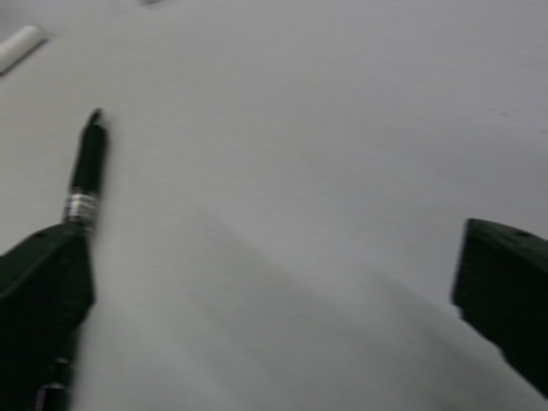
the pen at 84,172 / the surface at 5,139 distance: 7.4 cm.
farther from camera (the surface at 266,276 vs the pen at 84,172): The pen at 84,172.
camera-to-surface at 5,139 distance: 18.8 cm.
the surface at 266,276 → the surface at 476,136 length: 10.0 cm.
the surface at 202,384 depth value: 11.3 cm.
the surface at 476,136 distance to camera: 15.3 cm.
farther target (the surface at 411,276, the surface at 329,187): The surface at 329,187.
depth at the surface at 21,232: 15.3 cm.
